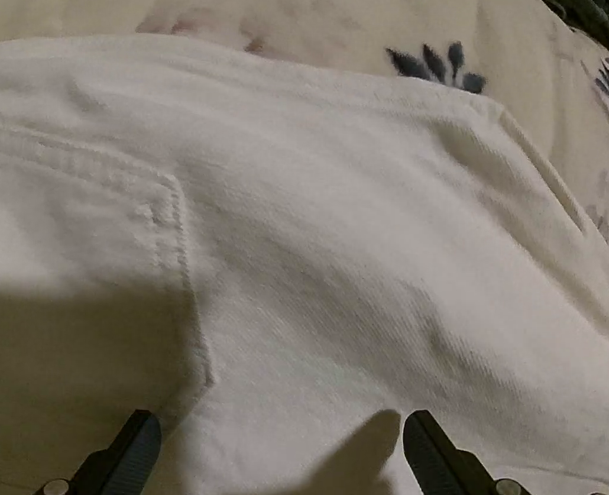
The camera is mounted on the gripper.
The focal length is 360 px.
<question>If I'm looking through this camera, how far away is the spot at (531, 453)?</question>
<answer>128 mm.</answer>
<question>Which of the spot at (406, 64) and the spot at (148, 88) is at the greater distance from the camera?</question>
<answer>The spot at (406, 64).</answer>
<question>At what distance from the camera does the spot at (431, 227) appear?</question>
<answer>133 mm.</answer>
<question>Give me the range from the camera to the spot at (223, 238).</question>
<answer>112 mm.</answer>
